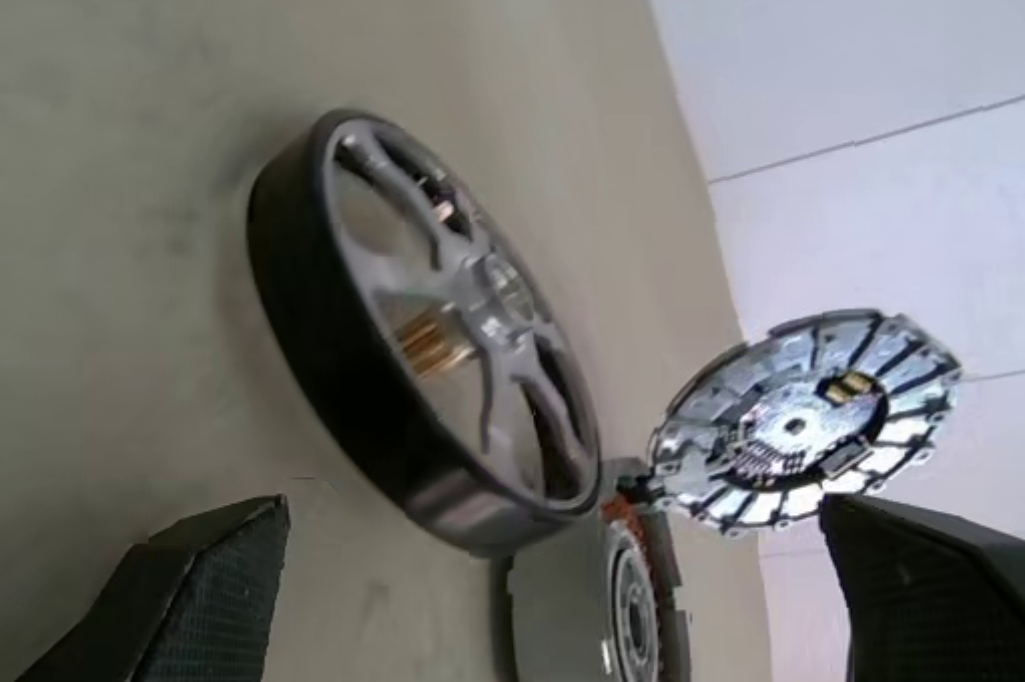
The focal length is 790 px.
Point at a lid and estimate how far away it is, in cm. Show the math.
Pixel: (837, 402)
Edge pixels: (648, 479), (956, 358)
Apparent size = sqrt((956 - 648)^2 + (479 - 358)^2) = 331 px
Physical size ≈ 9.0 cm
Distance = focal length * physical size / apparent size = 790 * 9.0 / 331 = 21.5 cm
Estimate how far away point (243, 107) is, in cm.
13.3
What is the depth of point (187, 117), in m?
0.122
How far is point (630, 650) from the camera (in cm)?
19.6
